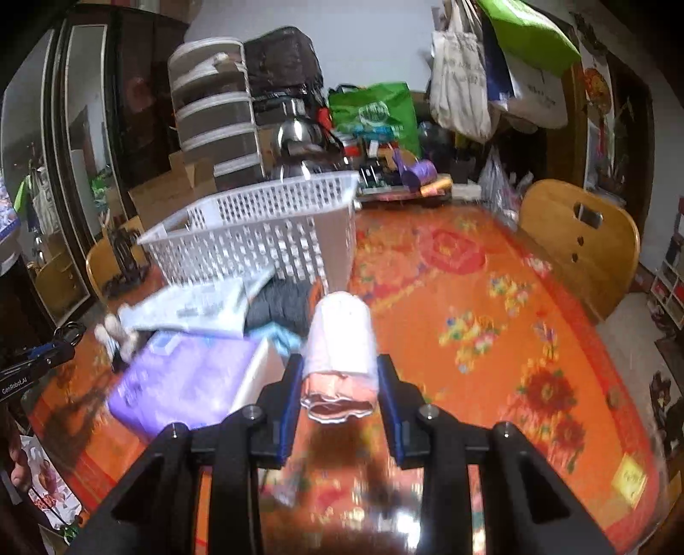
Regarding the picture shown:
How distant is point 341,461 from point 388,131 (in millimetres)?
1147

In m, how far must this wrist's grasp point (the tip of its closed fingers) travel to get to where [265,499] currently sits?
0.124

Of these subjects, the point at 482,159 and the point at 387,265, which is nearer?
the point at 387,265

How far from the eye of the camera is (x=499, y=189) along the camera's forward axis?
697 mm

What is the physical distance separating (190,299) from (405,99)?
1181 millimetres

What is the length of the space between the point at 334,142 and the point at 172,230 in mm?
368

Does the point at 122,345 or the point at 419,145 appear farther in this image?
the point at 419,145

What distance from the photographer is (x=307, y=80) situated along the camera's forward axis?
846mm

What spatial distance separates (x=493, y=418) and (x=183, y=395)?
22.6 centimetres

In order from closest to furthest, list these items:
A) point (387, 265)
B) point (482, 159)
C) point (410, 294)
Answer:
point (410, 294) < point (387, 265) < point (482, 159)

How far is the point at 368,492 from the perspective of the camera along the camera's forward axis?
0.140 meters

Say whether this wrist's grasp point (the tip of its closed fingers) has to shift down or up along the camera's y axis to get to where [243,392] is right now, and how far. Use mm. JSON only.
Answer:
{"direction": "down", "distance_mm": 23}

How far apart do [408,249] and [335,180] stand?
16.5cm

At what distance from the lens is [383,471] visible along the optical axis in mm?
152

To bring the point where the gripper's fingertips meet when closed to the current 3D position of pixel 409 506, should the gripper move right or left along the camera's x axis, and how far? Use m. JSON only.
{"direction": "right", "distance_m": 0.046}

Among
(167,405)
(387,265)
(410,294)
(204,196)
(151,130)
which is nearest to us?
(167,405)

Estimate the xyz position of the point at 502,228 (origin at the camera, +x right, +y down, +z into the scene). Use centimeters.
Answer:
(33.7, -13.4, 45.5)

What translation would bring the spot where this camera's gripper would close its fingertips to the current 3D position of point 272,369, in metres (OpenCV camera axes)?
(-0.047, 0.017, 0.047)

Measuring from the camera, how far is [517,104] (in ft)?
1.495

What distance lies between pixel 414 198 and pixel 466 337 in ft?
1.416

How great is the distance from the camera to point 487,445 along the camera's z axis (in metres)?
0.060

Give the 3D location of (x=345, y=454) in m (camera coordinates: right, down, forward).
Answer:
(0.005, 0.119, 0.168)

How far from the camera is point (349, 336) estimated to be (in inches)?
4.83

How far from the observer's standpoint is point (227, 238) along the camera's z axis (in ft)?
0.868

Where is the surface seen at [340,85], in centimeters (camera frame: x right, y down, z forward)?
(1.2, -110.6, 107.5)

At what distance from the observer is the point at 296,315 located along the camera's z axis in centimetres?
22.2

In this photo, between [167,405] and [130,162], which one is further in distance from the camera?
[130,162]
